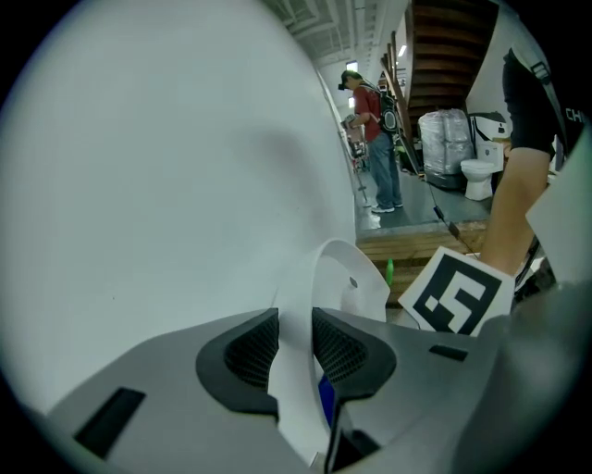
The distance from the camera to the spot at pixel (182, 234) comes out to 3.8in.
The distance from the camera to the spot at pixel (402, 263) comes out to 40.2in.
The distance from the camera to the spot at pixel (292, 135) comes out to 12.2in.
